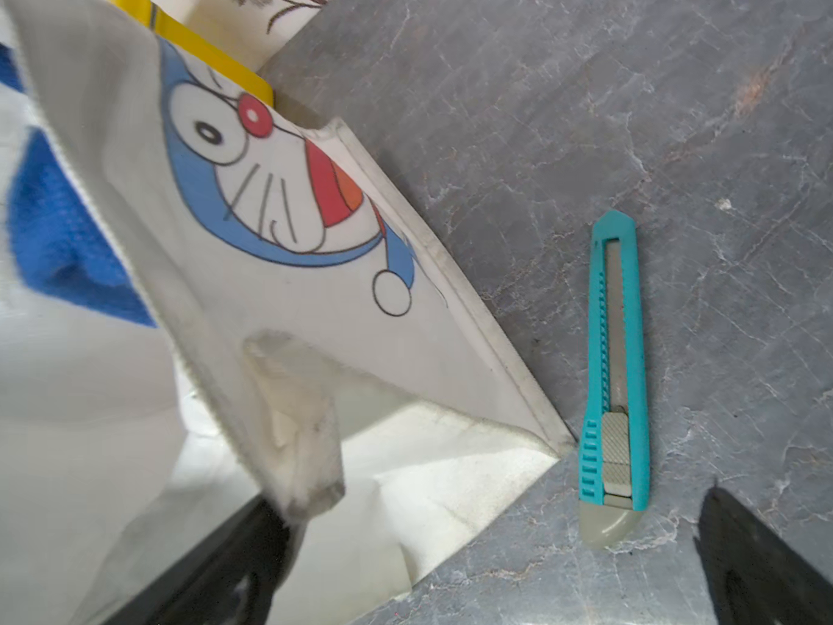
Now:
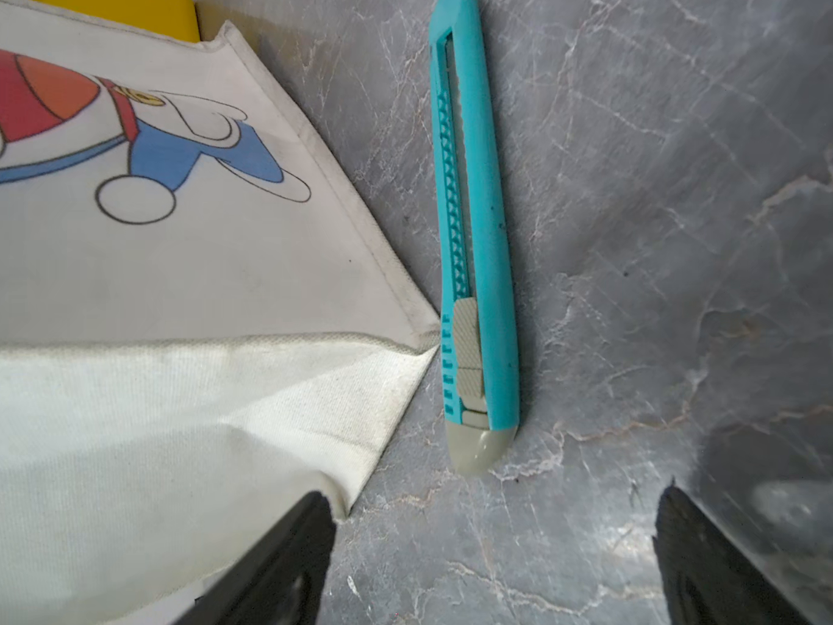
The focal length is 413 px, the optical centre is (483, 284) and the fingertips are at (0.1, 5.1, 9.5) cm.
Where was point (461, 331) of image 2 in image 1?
[611, 435]
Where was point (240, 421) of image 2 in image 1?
[385, 480]
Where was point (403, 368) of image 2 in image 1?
[529, 465]
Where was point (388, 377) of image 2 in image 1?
[513, 470]
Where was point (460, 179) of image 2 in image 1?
[611, 330]
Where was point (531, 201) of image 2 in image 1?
[663, 356]
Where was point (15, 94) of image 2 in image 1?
[328, 183]
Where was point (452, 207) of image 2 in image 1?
[604, 347]
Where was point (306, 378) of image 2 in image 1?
[456, 456]
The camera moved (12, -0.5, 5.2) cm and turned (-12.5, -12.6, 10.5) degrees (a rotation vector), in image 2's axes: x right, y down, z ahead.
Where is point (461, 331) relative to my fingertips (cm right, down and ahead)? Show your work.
In image 1: (611, 435)
Lens distortion: small
Without the rotation = (611, 435) rotated by (12.5, 12.6, -10.5) degrees = (729, 314)
Parallax in x = 729 − 461 = 268 px
Pixels from centre = 729 − 483 = 246 px
Depth = (focal length × move right − pixels from centre × move ahead) / parallax = (413 × 12 − 246 × 5.2) / 268 = (4956 − 1279.2) / 268 = 3676.8 / 268 = 13.7 cm
Right of the camera = (x − centre x) × depth / focal length = (461 − 483) × 13.7 / 413 = -0.7 cm
Down from the camera = (y − centre y) × depth / focal length = (331 − 284) × 13.7 / 413 = 1.6 cm
From the fingertips = (right, down, depth) − fingertips = (-0.7, 1.6, 13.7) − (0.1, 5.1, 9.5) = (-0.8, -3.5, 4.2) cm
If I closed now, would that point be between the fingertips? no
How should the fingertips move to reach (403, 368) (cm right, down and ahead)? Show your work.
In image 1: (529, 465)
Lens distortion: small
Without the rotation = (529, 465) rotated by (12.5, 12.6, -10.5) degrees = (643, 353)
Parallax in x = 643 − 403 = 240 px
Pixels from centre = 643 − 483 = 160 px
Depth = (focal length × move right − pixels from centre × move ahead) / parallax = (413 × 12 − 160 × 5.2) / 240 = (4956 − 832) / 240 = 4124 / 240 = 17.2 cm
Right of the camera ≈ -3.4 cm
Down from the camera ≈ 3.3 cm
From the fingertips = (right, down, depth) − fingertips = (-3.4, 3.3, 17.2) − (0.1, 5.1, 9.5) = (-3.5, -1.8, 7.7) cm
If I closed now, would that point be between the fingertips? no
